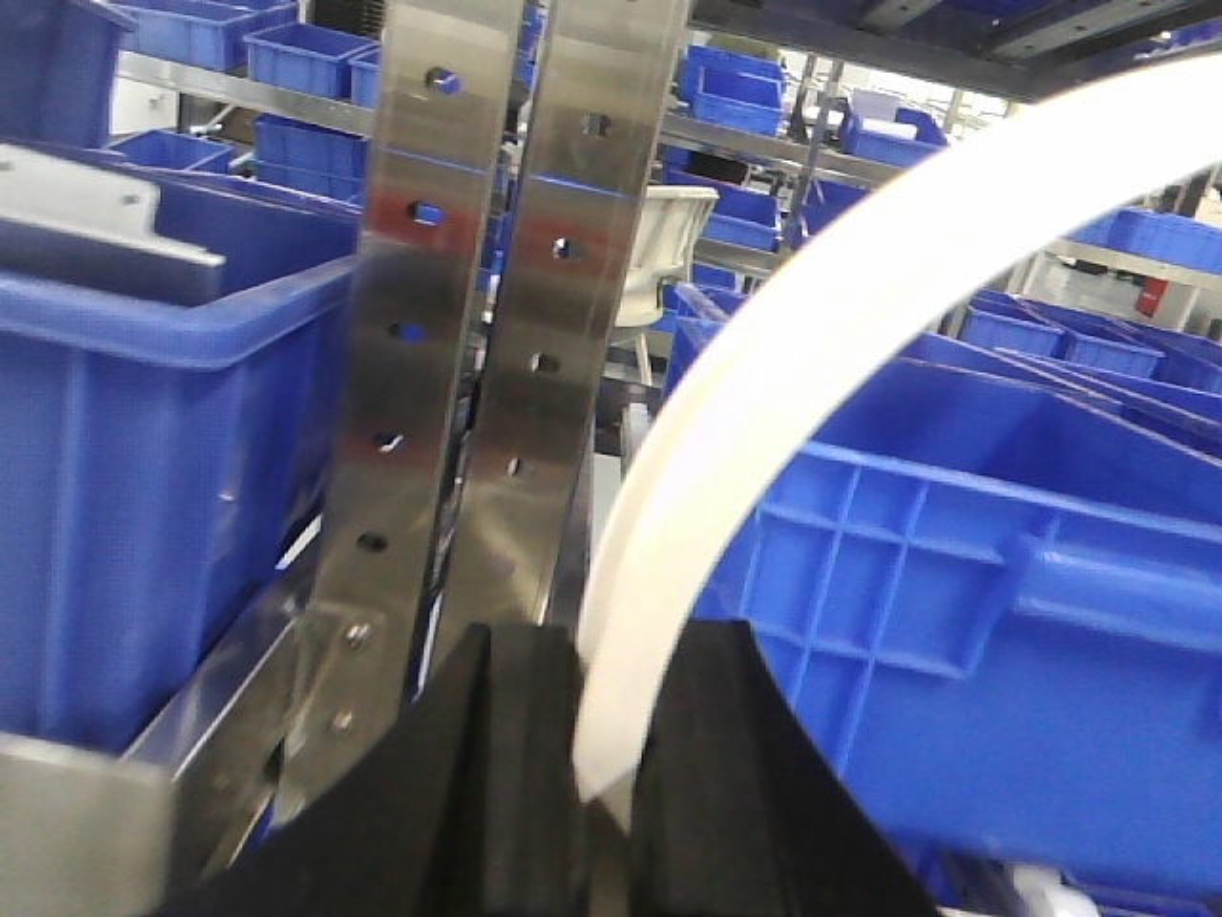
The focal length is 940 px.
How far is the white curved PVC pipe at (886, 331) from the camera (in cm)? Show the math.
True size: about 7.9 cm
Endpoints: (582, 652), (1132, 73)
Size in pixels = sqrt((1132 - 582)^2 + (652 - 73)^2) = 799 px
Distance from the camera = focal length * true size / size in pixels = 940 * 7.9 / 799 = 9.3 cm
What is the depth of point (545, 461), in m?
0.39
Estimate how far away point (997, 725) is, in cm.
38.1
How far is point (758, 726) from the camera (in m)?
0.09
